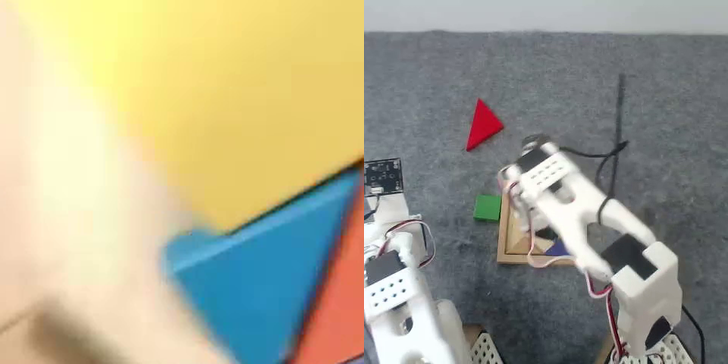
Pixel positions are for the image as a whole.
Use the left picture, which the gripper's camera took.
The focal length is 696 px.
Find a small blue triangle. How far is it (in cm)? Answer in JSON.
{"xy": [257, 277], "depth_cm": 11.4}
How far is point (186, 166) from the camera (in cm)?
10.2
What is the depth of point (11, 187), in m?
0.110
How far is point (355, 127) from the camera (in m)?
0.100
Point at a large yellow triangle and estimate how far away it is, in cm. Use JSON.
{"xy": [257, 53], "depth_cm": 9.4}
